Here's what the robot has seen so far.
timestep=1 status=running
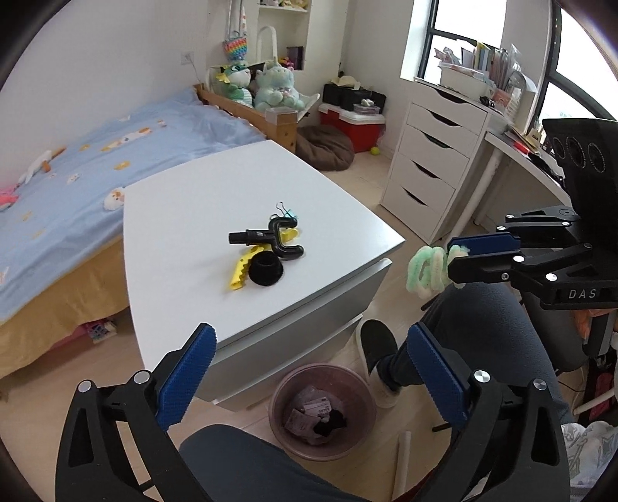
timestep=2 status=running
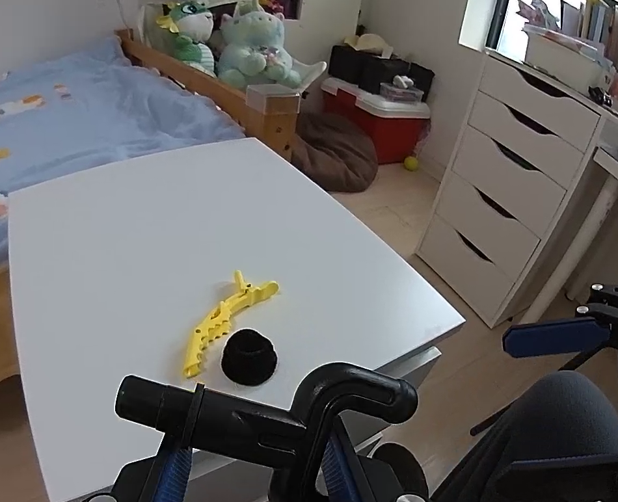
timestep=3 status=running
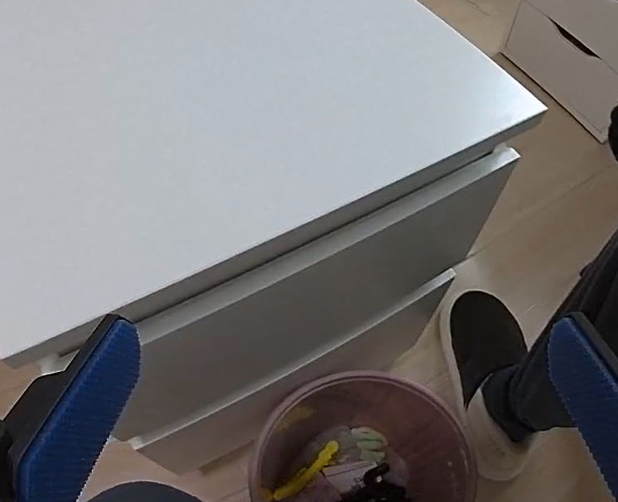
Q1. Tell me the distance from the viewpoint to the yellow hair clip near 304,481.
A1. 56.1 centimetres

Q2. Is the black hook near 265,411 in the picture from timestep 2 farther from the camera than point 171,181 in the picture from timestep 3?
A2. No

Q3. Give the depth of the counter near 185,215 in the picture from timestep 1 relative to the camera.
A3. 30.4 centimetres

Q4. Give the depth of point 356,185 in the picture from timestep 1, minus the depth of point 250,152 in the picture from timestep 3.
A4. 104.8 centimetres

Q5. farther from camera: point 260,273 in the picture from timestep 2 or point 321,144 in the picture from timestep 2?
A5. Point 321,144 in the picture from timestep 2

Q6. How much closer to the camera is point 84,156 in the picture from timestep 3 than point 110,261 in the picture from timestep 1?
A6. 15.9 centimetres

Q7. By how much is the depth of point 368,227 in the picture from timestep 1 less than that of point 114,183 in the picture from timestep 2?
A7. 9.8 centimetres

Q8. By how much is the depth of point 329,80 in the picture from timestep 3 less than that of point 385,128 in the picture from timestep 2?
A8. 133.0 centimetres

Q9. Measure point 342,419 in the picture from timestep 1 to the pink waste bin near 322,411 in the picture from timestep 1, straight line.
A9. 5.5 centimetres

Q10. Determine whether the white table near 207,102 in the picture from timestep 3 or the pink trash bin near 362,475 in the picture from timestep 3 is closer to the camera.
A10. The white table

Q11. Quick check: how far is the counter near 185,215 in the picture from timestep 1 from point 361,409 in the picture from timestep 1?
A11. 51.2 centimetres

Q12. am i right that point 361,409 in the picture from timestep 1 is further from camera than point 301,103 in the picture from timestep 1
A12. No

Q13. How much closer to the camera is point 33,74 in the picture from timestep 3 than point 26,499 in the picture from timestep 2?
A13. 18.6 centimetres

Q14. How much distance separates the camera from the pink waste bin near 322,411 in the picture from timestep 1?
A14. 51.5 centimetres

